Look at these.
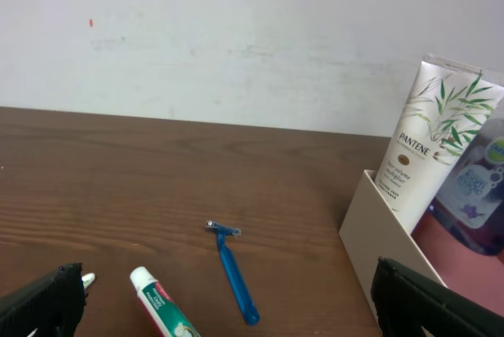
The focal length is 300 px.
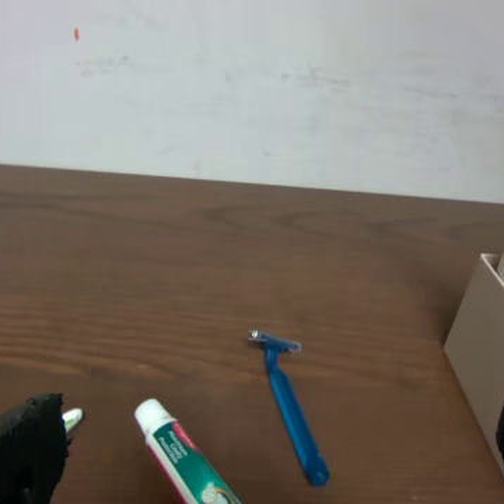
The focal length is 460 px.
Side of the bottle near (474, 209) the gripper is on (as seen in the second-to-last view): left
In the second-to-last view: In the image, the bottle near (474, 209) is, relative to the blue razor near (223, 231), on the right.
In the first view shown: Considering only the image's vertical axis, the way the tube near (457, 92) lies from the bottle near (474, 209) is up.
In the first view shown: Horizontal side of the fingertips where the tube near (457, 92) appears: right
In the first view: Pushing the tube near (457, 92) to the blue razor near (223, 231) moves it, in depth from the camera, farther
